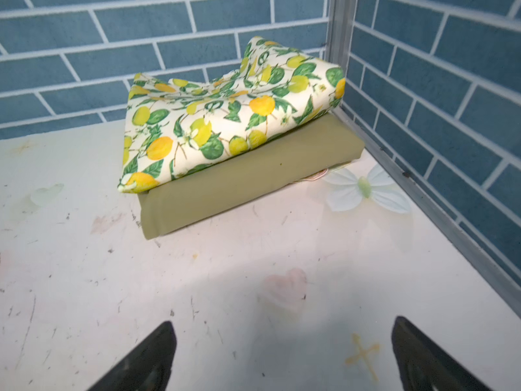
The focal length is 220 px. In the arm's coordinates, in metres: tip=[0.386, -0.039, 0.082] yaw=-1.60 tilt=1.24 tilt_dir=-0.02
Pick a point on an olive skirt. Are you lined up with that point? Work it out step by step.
Olive skirt: pixel (233, 189)
Where the gripper would land if it went straight down: (283, 366)
Offset right in the picture ≈ -0.043 m
Offset up in the picture ≈ 0.124 m
Picture right, in the arm's axes = (cos(yaw), sin(yaw)) = (cos(-1.60), sin(-1.60)) = (-0.029, -1.000)
Picture up, in the arm's axes = (-sin(yaw), cos(yaw)) = (1.000, -0.029)
Move = offset right × picture right + offset up × picture up = -0.043 × (-0.029, -1.000) + 0.124 × (1.000, -0.029) = (0.125, 0.039) m
New position = tip + move = (0.386, -0.039) + (0.125, 0.039) = (0.511, 0.000) m
Length of the move = √(0.125² + 0.039²) = 0.131 m
Lined up (within 0.02 m)? 0.131 ≥ 0.02, so no
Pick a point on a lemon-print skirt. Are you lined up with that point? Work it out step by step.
Lemon-print skirt: pixel (219, 115)
Where the gripper would land if it went straight down: (283, 366)
Offset right in the picture ≈ -0.053 m
Offset up in the picture ≈ 0.170 m
Picture right, in the arm's axes = (cos(yaw), sin(yaw)) = (cos(-1.60), sin(-1.60)) = (-0.029, -1.000)
Picture up, in the arm's axes = (-sin(yaw), cos(yaw)) = (1.000, -0.029)
Move = offset right × picture right + offset up × picture up = -0.053 × (-0.029, -1.000) + 0.170 × (1.000, -0.029) = (0.172, 0.048) m
New position = tip + move = (0.386, -0.039) + (0.172, 0.048) = (0.558, 0.009) m
Length of the move = √(0.172² + 0.048²) = 0.179 m
Lined up (within 0.02 m)? 0.179 ≥ 0.02, so no
